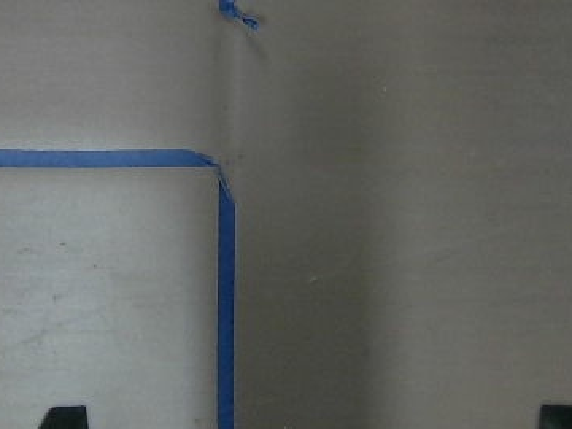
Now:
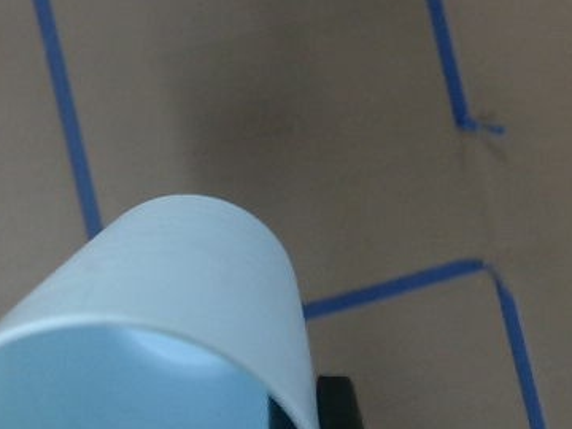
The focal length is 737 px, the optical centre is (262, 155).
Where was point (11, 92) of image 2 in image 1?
out of view
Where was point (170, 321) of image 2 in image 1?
moved
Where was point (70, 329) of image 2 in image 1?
out of view
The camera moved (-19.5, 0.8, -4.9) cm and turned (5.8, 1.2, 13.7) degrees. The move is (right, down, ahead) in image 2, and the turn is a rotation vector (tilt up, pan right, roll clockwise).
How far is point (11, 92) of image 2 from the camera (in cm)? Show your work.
Same point in image 1: out of view, so can't triangulate
Estimated depth ~ 45.2 cm
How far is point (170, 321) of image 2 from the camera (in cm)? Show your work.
Same point in image 1: it moved, so can't triangulate
Estimated depth ~ 11.8 cm
